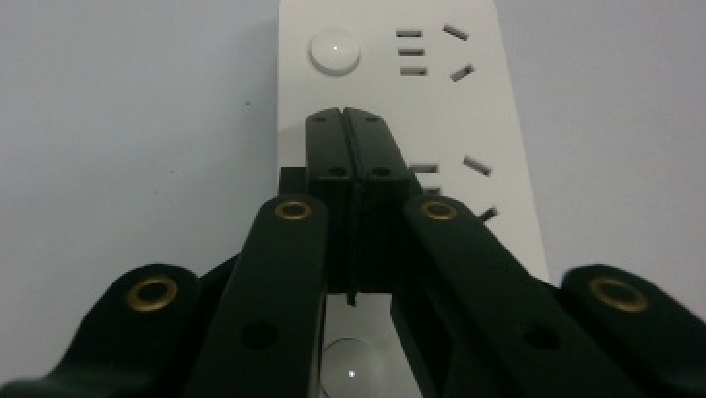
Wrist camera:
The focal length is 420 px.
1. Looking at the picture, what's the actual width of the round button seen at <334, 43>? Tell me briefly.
About 1.5 centimetres, judging by the image.
